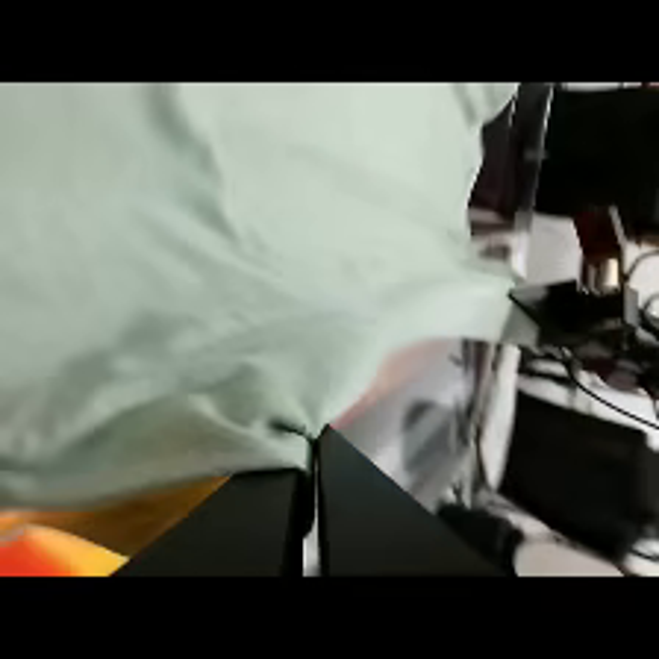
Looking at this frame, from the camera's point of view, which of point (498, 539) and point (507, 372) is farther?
point (507, 372)

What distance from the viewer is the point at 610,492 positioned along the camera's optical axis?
73.65 inches

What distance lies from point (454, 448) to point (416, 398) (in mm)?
214

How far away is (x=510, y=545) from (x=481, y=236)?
1.124 ft

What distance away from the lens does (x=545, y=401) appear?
190.6cm

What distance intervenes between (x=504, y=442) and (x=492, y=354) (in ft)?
0.555

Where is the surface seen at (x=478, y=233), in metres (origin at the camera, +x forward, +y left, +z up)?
(0.800, -0.194, 0.121)

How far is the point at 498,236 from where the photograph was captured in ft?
2.940

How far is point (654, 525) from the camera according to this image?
5.988 feet

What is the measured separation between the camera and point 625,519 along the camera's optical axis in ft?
6.122

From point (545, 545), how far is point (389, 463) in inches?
7.34

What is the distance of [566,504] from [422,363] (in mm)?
1449

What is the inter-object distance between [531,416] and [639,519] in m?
0.373

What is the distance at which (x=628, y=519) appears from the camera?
1861mm

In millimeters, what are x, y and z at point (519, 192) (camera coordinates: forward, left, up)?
(958, -288, 201)

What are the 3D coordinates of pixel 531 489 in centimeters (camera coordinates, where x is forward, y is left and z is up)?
(199.1, -63.1, -42.1)

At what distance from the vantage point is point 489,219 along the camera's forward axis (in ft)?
2.760

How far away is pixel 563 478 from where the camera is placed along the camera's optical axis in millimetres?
1935

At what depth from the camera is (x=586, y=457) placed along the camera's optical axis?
6.178ft
